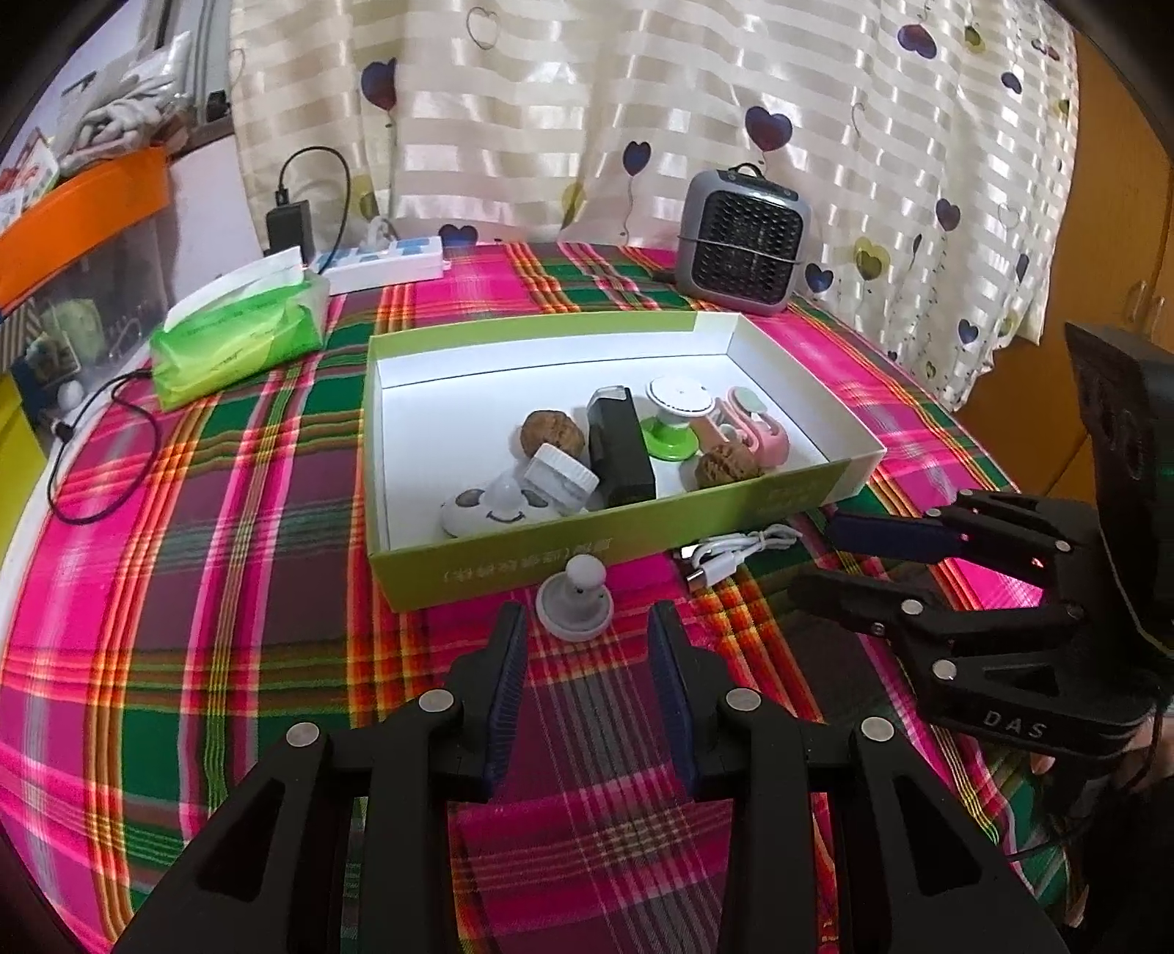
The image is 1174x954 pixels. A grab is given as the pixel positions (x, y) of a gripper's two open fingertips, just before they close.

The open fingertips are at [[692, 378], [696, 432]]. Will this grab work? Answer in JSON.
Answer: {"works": false, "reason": "finger_hits_object"}

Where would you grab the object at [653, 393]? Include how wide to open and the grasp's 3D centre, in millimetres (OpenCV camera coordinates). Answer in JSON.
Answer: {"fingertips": [[599, 435], [726, 431]], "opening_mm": 71, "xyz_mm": [41, -33, 225]}

